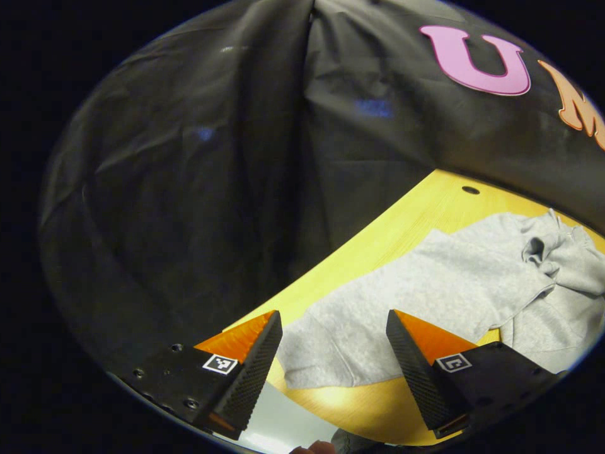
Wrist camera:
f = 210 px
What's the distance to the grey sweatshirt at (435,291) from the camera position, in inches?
Approx. 6.8 in
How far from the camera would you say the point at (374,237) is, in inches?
Approx. 11.4 in
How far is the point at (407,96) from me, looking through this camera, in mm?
Approx. 415 mm
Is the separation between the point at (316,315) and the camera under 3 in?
No
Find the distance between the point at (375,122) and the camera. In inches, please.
Approx. 19.9 in
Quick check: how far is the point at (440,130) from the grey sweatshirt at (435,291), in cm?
Approx. 54.4 cm
